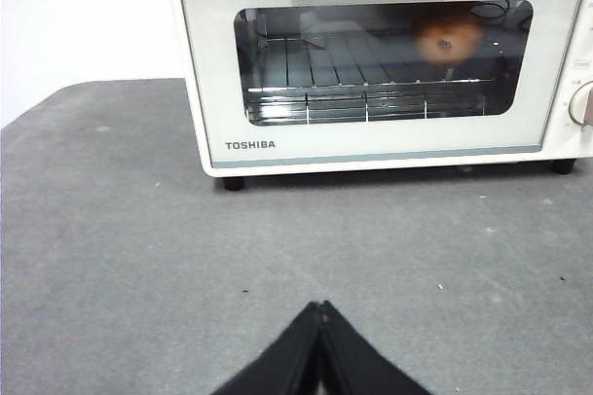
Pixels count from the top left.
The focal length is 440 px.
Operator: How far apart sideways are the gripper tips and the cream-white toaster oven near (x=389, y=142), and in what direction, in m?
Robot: 0.06 metres right.
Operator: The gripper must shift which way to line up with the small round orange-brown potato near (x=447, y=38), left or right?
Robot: Right.
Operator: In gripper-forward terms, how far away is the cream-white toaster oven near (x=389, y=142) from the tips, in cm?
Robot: About 27 centimetres.
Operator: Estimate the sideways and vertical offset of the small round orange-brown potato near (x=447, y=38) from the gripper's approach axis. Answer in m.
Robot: 0.10 metres right, 0.09 metres up.
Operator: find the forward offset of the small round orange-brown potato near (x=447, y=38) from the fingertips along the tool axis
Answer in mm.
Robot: About 258 millimetres.
